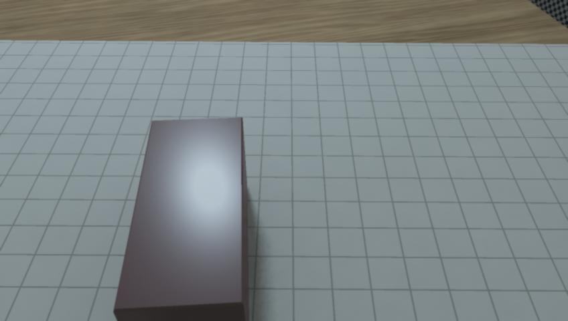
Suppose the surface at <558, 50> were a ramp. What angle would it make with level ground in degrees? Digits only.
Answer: 0
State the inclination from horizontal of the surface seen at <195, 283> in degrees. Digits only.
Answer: 0
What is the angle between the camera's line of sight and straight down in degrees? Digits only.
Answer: 46
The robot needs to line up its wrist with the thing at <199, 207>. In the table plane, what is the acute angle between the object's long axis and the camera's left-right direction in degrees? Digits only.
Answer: 86
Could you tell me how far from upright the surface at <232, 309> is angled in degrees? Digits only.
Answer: 0
